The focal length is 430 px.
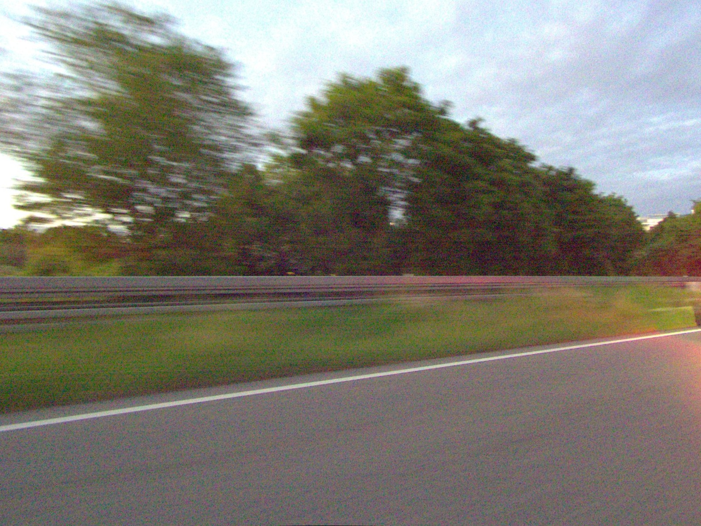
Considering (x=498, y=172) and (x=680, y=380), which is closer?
(x=680, y=380)

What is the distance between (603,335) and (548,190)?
27.0m

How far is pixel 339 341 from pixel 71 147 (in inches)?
549

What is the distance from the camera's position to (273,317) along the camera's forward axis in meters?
7.75

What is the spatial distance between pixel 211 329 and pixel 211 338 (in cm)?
71

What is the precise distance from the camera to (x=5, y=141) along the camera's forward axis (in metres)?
16.5

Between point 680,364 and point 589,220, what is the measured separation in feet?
98.0

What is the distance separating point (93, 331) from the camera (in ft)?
21.0

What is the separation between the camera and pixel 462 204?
29.2 m

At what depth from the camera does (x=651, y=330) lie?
10418 millimetres

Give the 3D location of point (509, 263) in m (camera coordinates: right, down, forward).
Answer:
(11.59, 0.05, 32.17)

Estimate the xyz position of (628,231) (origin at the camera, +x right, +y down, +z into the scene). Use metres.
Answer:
(24.22, -2.60, 38.96)

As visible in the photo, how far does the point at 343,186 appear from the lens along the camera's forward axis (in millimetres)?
28103

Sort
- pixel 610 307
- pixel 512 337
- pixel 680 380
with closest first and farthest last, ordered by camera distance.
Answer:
1. pixel 680 380
2. pixel 512 337
3. pixel 610 307

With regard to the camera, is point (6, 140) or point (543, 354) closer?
point (543, 354)

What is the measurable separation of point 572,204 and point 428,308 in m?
28.5

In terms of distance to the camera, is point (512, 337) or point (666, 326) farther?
point (666, 326)

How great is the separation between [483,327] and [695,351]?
12.2 feet

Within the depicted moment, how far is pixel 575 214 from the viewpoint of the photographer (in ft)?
107

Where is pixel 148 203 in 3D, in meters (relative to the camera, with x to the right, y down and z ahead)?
(-10.08, -2.87, 21.08)

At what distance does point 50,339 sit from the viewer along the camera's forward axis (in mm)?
5778

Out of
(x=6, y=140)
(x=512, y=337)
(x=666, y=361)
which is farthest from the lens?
(x=6, y=140)

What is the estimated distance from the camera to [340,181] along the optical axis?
25543mm
